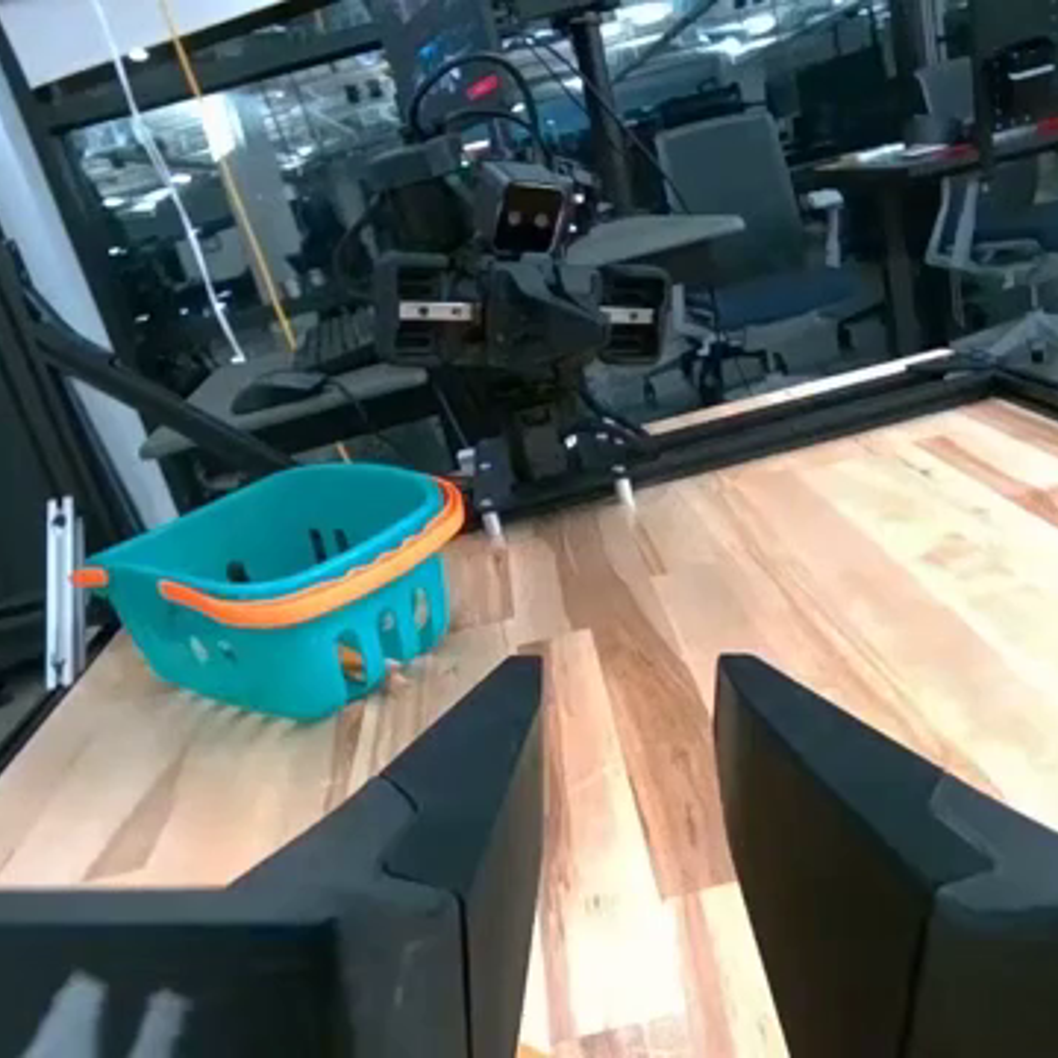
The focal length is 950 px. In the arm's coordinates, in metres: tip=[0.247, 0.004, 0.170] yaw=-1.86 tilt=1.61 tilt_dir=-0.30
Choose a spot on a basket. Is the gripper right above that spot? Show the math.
Basket: at (280, 592)
Going straight down, the gripper lands: below the image
Offset right in the image ≈ -0.167 m
Offset up in the image ≈ 0.333 m
Image right, in the arm's axes = (cos(yaw), sin(yaw)) = (cos(-1.86), sin(-1.86)) = (-0.285, -0.958)
Image up, in the arm's axes = (-sin(yaw), cos(yaw)) = (0.958, -0.285)
Move = offset right × image right + offset up × image up = -0.167 × (-0.285, -0.958) + 0.333 × (0.958, -0.285) = (0.367, 0.065) m
Goal = tip + move = (0.247, 0.004) + (0.367, 0.065) = (0.614, 0.069) m
Distance to move = √(0.367² + 0.065²) = 0.373 m
Lined up (within 0.02 m)? 0.373 ≥ 0.02, so no
